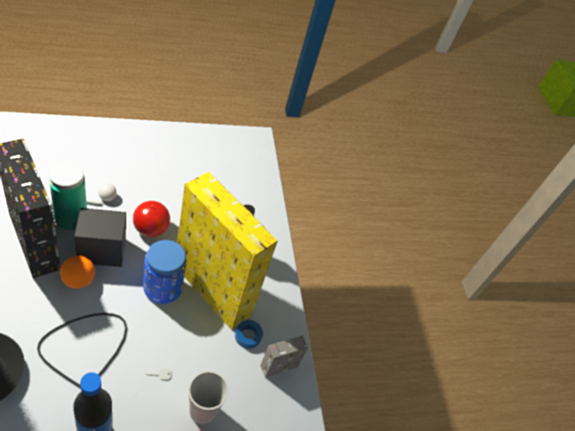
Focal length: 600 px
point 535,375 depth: 235.1 cm
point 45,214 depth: 110.0 cm
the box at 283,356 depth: 114.7 cm
